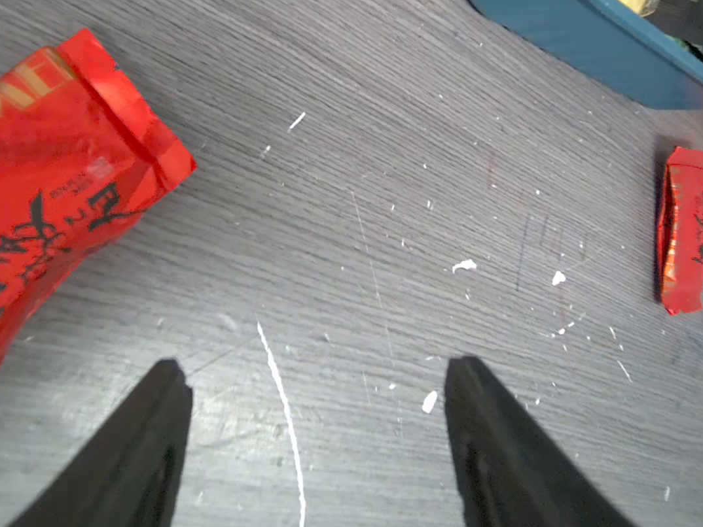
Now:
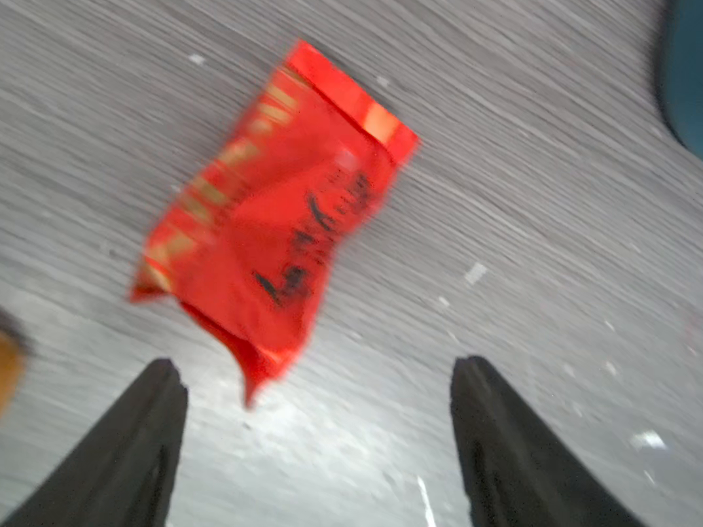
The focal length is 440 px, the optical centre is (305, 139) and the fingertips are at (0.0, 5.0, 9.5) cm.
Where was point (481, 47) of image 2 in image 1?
out of view
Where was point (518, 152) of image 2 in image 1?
[331, 5]
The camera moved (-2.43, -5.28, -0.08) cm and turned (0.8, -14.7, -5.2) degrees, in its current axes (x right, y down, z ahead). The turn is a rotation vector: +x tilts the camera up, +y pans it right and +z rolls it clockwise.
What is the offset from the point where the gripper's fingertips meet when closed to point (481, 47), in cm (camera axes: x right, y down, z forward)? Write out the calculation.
In image 1: out of view, so can't triangulate
Depth ≈ 17.8 cm
Right of the camera ≈ 7.1 cm
Down from the camera ≈ -3.5 cm
Offset = (right, down, depth) − fingertips = (7.1, -3.5, 17.8) − (0.0, 5.0, 9.5) = (7.1, -8.5, 8.3) cm
Between the fingers? no
